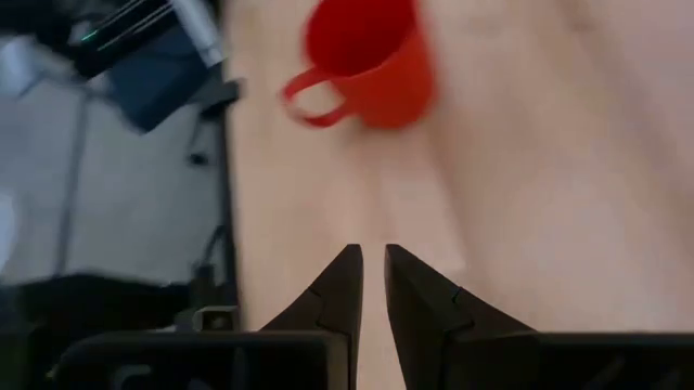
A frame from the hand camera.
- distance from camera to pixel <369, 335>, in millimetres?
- Around 260 millimeters.
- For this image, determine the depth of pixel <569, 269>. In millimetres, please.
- Around 221 millimeters.
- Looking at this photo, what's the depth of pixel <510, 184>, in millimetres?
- Around 250 millimeters.
